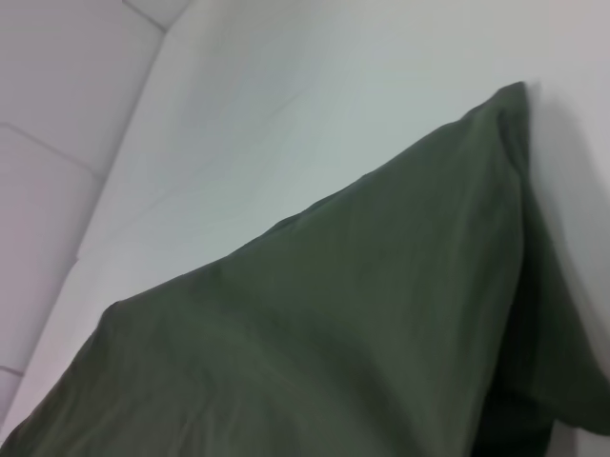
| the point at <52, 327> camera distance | 35 inches |
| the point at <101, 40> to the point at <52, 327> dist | 24 inches |
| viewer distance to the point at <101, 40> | 47 inches |
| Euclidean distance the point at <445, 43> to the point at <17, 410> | 30 inches |
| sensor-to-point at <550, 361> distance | 9 inches |
